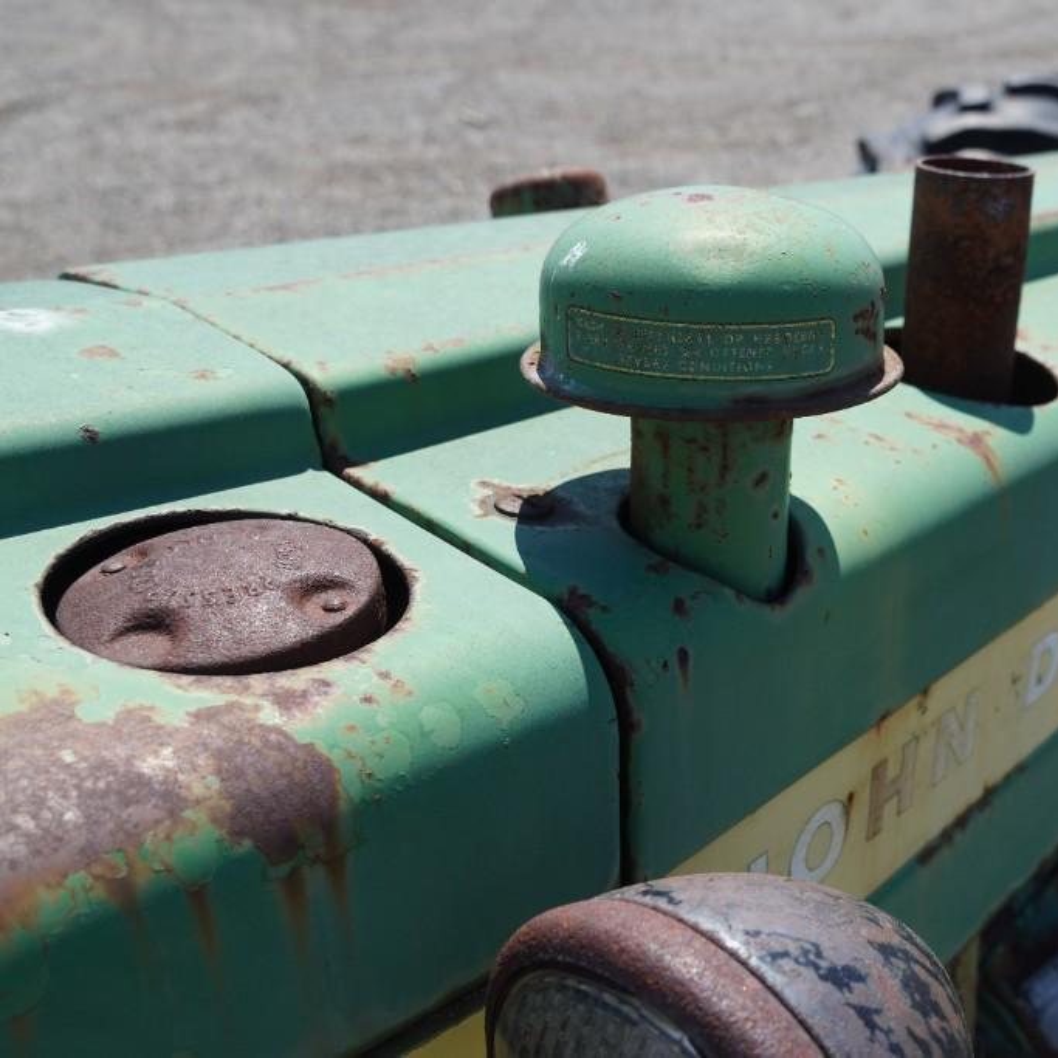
Operator: Hey, which is nearer the camera, the rusty fuel cap at (230, 598) or the dark cylindrical part?
Robot: rusty fuel cap
Operator: Checking: how far is the dark cylindrical part at (964, 273) from the rusty fuel cap at (230, 598) in cm? Just the number.
Robot: 40.1
Operator: how far away is point (905, 679) from the camera in this shot
Give it in cm. Just the number.
Robot: 96.6
Operator: I'd like to know the distance between point (367, 485) and point (905, 679). Give it in cm. Just the number.
Robot: 24.0
Operator: Need depth of point (735, 234) from the camera. Give it in cm. Just the number.
Robot: 78.2
Operator: the depth at point (82, 422) in cm? Just the number.
Robot: 82.8
Operator: camera to point (367, 485) distance pls
Give it in cm. Just the number.
Robot: 87.0
Operator: Tell me how far it is between point (82, 422) and point (735, 234). Give it in cm. Just the number.
Robot: 24.6
